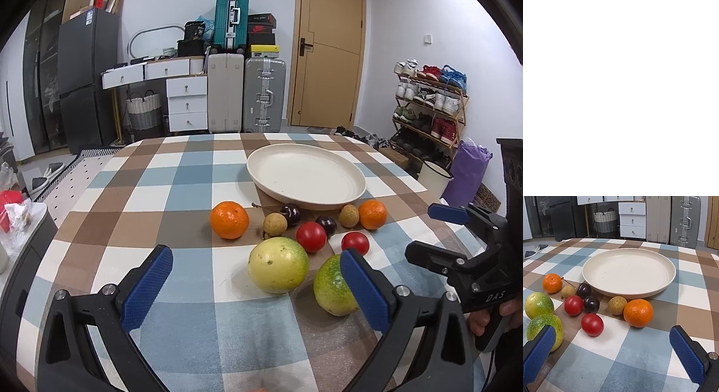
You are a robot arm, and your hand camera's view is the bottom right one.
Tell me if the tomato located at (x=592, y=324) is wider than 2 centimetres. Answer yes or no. Yes
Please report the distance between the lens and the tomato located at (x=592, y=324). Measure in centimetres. The tomato located at (x=592, y=324) sits about 19 centimetres away.
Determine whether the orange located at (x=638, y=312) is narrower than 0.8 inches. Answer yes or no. No
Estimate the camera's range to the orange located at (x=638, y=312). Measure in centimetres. Estimated at 19 centimetres.
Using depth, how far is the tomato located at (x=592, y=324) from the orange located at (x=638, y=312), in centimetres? I get 7 centimetres.
